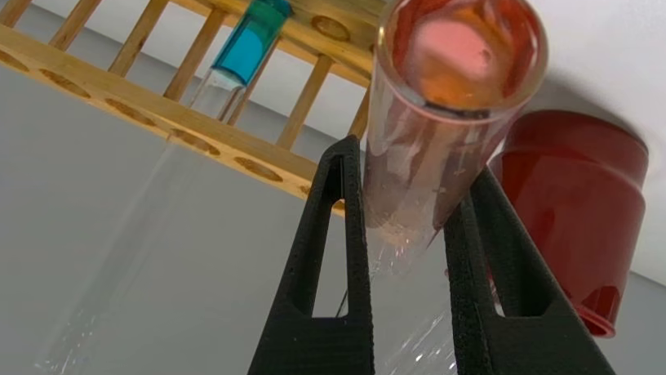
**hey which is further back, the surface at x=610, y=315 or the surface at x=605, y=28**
surface at x=610, y=315

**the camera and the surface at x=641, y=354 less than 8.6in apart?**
No.

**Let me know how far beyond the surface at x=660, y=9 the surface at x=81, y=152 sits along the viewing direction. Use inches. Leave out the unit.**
10.1

